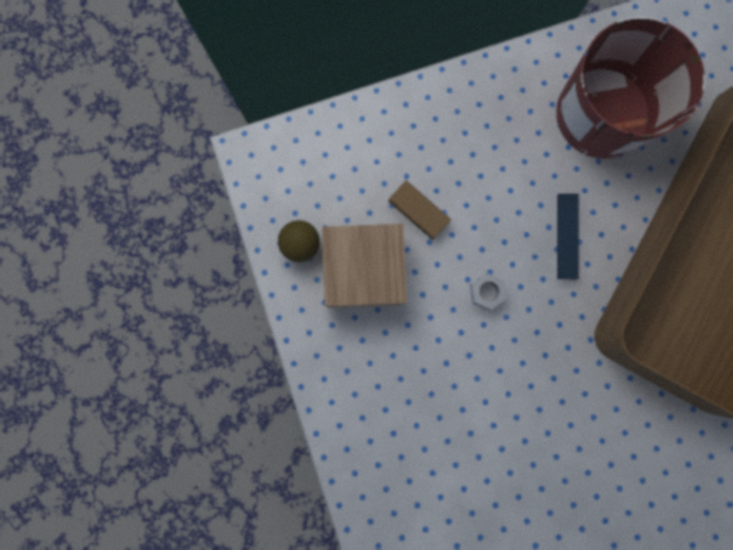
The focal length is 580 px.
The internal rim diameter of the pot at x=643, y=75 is 110 mm.
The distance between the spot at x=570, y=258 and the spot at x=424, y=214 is 157 mm.
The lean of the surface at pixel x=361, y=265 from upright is 90°.
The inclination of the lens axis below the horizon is 85°.
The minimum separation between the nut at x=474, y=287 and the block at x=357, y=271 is 69 mm.
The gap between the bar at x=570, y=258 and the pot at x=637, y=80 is 44 mm.
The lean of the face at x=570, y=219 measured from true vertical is 90°.
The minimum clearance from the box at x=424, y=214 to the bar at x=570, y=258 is 112 mm.
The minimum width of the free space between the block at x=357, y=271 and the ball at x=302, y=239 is 5 mm.
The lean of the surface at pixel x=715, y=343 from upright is 90°.
